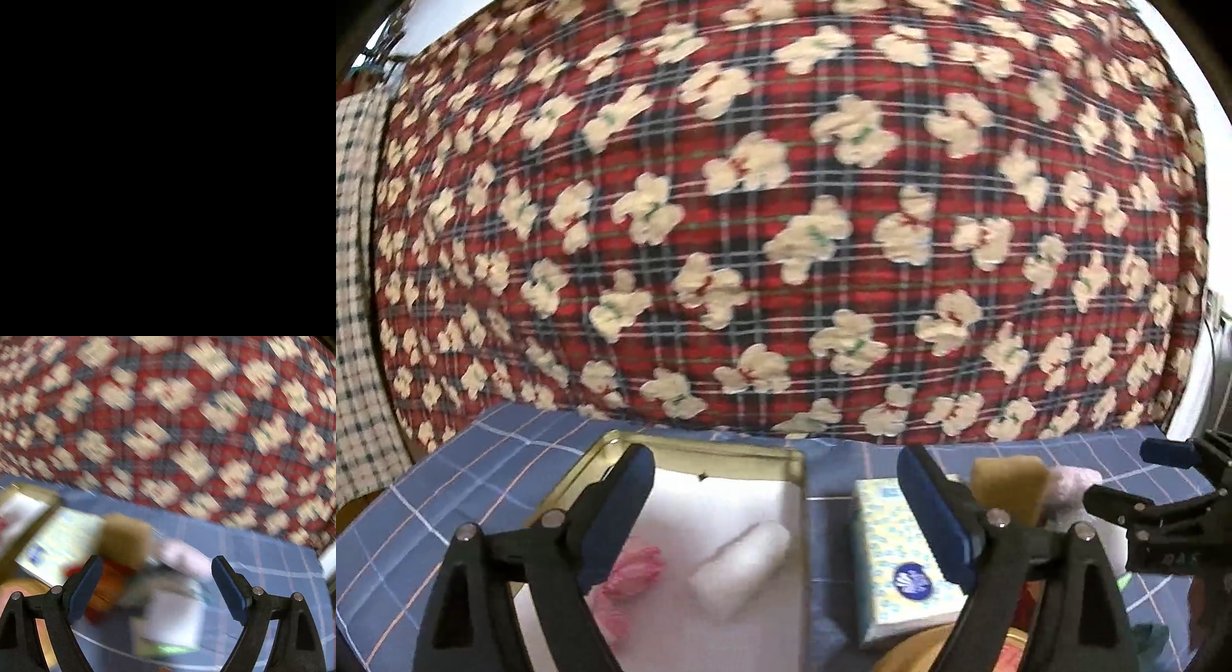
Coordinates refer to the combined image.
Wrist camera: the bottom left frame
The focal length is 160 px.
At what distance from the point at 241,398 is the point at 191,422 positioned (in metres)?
0.102

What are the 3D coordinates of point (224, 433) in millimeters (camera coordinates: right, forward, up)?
(103, 252, 127)

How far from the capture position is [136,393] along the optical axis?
220 mm

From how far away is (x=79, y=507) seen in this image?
1.010 feet

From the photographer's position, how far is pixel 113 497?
370 mm

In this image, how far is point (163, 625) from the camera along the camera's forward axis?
0.390 ft

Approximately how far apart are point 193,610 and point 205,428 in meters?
0.269

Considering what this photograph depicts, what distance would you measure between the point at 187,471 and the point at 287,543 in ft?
1.115

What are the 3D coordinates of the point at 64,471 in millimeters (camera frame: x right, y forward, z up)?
(-254, 330, 87)

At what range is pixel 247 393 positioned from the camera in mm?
196

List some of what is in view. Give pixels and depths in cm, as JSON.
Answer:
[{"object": "tan sponge", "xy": [126, 540], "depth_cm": 18.4}]

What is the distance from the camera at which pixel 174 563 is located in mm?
179

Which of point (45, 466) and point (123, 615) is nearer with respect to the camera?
point (123, 615)

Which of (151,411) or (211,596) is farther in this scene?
(151,411)

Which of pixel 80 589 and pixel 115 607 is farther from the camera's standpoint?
pixel 115 607

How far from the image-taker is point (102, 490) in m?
0.362

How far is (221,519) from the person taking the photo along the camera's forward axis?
35.9 centimetres

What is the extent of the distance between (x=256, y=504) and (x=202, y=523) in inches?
5.24
